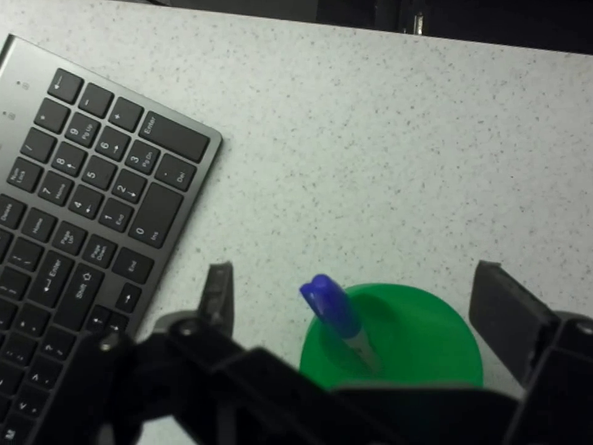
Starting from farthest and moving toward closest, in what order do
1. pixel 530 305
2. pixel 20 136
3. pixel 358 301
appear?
pixel 20 136
pixel 358 301
pixel 530 305

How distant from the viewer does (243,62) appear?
0.906 ft

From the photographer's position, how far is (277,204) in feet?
0.910

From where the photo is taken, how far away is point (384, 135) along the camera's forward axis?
280mm

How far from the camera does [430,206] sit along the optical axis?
11.06 inches

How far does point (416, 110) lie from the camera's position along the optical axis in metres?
0.280

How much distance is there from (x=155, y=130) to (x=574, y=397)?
23.5cm

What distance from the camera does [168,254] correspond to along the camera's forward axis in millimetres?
267

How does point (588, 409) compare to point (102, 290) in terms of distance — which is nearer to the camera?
point (588, 409)

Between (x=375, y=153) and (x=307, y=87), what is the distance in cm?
5.8

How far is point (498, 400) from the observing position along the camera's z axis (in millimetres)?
96

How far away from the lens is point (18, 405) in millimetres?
258

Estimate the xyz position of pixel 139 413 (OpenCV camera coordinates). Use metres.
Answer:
(-0.039, 0.048, 0.111)

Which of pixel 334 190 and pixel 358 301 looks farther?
pixel 334 190

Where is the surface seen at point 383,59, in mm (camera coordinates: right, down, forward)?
(52, -99, 279)

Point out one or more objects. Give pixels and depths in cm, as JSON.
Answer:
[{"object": "green cup", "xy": [425, 334], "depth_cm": 20.0}, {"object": "marker", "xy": [334, 309], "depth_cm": 16.6}, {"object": "keyboard", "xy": [42, 244], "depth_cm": 25.8}]

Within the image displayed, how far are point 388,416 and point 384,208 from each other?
0.657ft

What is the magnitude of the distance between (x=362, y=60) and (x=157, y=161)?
0.138m
